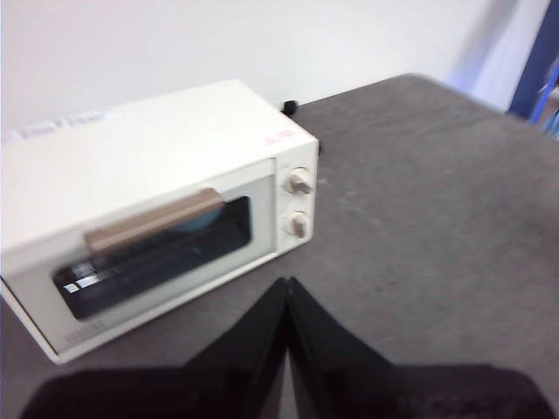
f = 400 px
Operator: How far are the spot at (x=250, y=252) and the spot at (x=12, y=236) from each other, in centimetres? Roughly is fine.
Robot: About 27cm
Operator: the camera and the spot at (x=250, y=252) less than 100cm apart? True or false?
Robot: True
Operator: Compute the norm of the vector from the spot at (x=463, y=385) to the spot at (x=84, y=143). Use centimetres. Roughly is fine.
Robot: About 49cm
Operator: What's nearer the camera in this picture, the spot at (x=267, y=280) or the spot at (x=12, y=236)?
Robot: The spot at (x=12, y=236)
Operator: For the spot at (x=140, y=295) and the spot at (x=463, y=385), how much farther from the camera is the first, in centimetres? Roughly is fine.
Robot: About 41cm
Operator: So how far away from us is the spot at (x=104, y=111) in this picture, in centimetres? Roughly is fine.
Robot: About 51cm
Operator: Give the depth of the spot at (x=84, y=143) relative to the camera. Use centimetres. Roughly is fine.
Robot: About 46cm
